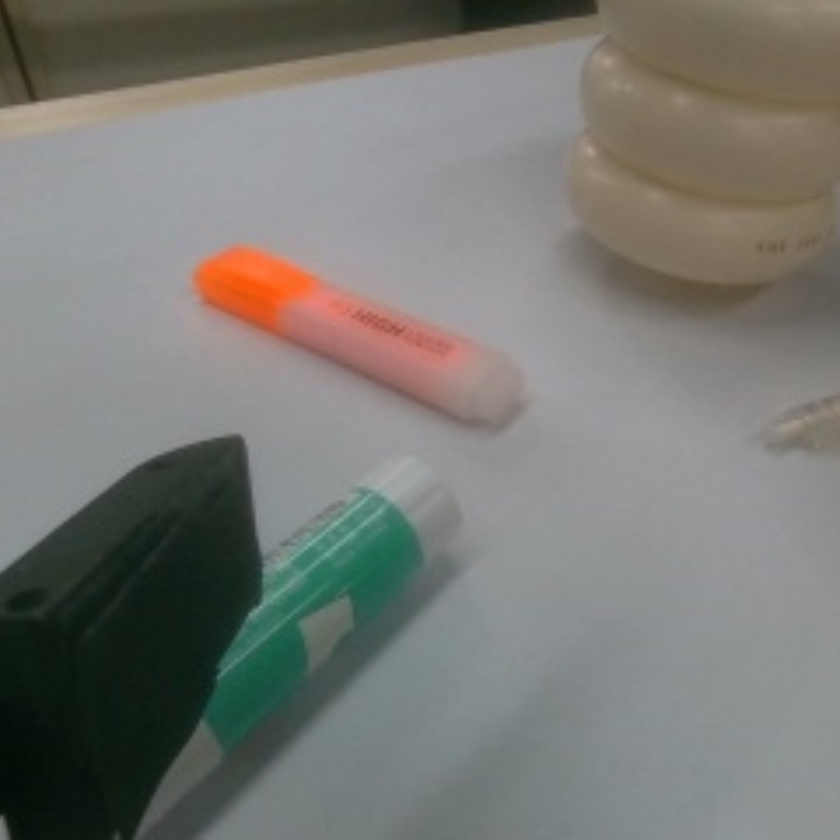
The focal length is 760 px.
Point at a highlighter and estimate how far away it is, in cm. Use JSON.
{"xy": [449, 372], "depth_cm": 22.5}
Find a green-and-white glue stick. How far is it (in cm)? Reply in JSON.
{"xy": [337, 572], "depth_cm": 15.8}
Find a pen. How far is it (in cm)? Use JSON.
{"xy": [838, 425], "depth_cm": 23.5}
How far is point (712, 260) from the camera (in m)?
0.252
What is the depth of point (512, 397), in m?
0.230
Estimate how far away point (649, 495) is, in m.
0.212
